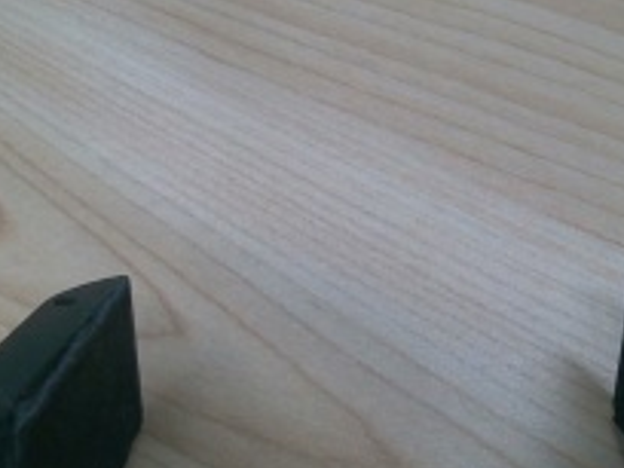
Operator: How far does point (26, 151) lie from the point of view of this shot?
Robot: 0.133 m
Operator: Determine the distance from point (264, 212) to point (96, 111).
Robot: 0.043 m
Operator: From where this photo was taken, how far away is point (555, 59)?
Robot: 0.144 m
